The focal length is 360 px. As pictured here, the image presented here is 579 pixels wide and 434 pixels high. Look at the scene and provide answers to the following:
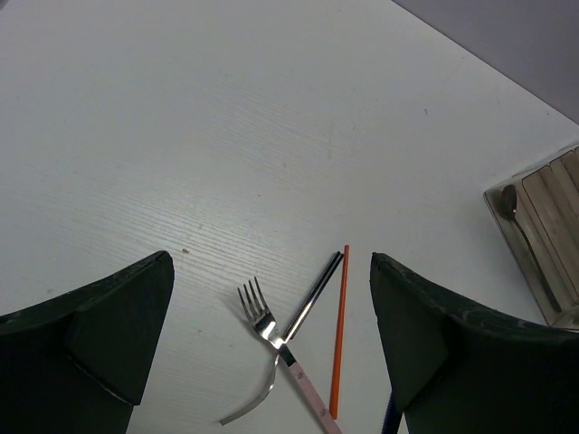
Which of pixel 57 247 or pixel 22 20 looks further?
pixel 22 20

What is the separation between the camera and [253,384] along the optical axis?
1.141 feet

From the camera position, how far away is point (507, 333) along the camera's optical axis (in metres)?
0.066

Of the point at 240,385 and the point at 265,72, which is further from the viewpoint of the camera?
the point at 265,72

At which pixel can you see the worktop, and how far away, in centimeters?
(227, 136), 40.1 centimeters

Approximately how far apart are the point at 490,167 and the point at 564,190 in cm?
17.7

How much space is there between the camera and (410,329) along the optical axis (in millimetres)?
102

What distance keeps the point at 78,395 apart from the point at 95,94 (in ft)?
1.162

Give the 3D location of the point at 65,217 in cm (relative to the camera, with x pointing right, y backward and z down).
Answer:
(-19.9, -32.3, -0.3)

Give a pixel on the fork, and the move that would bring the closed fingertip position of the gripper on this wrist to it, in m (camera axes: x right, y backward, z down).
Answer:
(261, 316), offset (-0.017, -0.212, 0.081)

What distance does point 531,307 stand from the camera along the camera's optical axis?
0.514 meters

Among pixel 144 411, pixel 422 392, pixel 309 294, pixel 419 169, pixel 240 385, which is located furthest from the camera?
pixel 419 169

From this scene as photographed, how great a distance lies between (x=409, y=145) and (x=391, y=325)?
429mm

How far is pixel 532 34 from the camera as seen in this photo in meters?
0.556

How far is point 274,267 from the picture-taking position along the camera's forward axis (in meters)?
0.385

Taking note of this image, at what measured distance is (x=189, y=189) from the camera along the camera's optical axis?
371 mm

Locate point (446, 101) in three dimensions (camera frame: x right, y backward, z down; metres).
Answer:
(0.256, -0.551, -0.186)

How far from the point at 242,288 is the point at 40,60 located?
11.94 inches

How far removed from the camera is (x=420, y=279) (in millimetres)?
108
